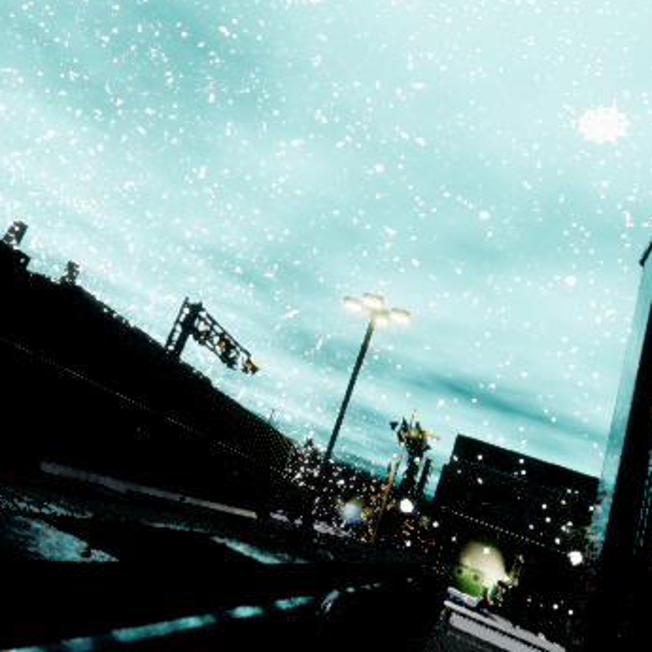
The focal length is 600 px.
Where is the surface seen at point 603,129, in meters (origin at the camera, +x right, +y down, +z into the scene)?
(1.05, -0.77, 2.45)

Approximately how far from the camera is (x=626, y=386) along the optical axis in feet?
21.6

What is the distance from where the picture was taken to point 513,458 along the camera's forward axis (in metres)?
67.7

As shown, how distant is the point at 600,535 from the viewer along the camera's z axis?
19.7ft

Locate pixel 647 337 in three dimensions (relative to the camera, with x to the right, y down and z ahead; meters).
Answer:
(3.03, 0.08, 6.27)

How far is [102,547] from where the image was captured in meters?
1.95

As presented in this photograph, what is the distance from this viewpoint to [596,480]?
6557 centimetres

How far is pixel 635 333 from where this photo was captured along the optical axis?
6.82 meters

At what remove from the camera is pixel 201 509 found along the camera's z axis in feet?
12.0

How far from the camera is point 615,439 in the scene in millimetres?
6484

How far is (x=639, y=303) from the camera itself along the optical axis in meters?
7.07

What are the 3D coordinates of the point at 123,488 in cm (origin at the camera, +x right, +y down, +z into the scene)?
(-372, 292, 1077)
